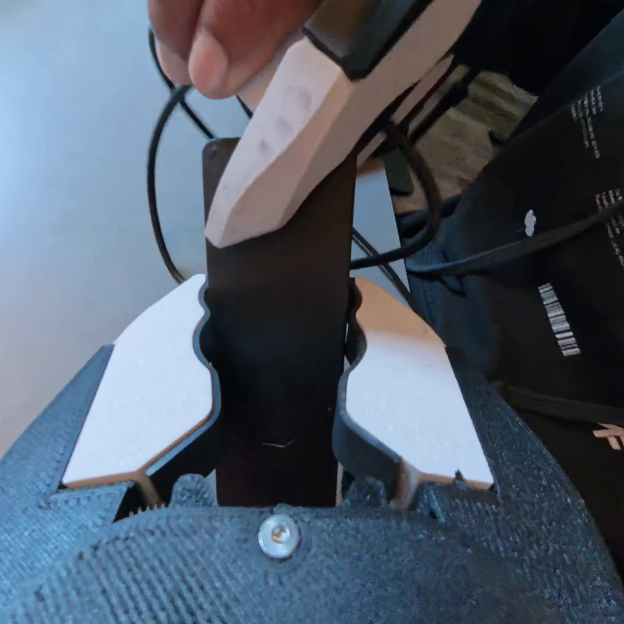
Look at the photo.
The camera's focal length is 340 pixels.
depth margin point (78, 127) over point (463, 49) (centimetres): 9
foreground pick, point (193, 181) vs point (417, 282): point (193, 181)
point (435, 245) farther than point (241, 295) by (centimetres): 21
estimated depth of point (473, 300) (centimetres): 27
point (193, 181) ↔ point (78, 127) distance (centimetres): 8
